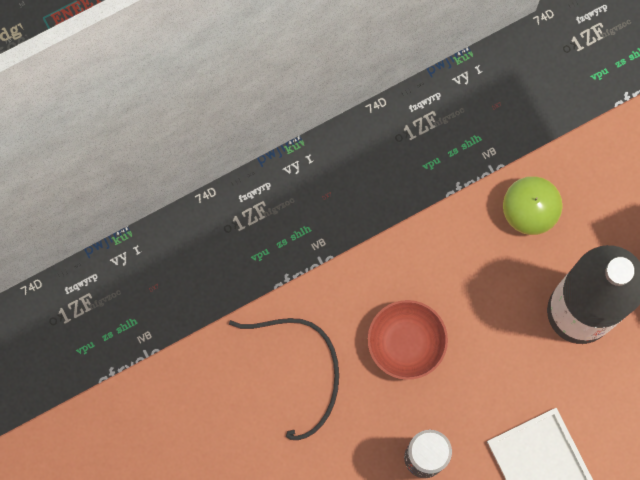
Q1. Tell me how far into the scene the bowl near (407, 339) sits, measured from the camera. Round it.
A1. Maybe 2.2 meters.

Q2. Tell me how far into the scene the surface at (335, 355) sits, measured from the camera. Round it.
A2. 2.1 meters, roughly.

Q3. depth of the can near (428, 454)
Round it.
A3. About 2.0 meters from the camera.

Q4. Which one's nearer, the surface at (82, 230) or the bottle near (595, 294)?
A4. The bottle near (595, 294) sits closer.

Q5. I'd like the distance from the camera to the surface at (436, 365). Round it.
A5. It's roughly 2.1 meters from the lens.

Q6. The surface at (419, 358) — depth? Round it.
A6. The surface at (419, 358) sits about 2.1 meters away.

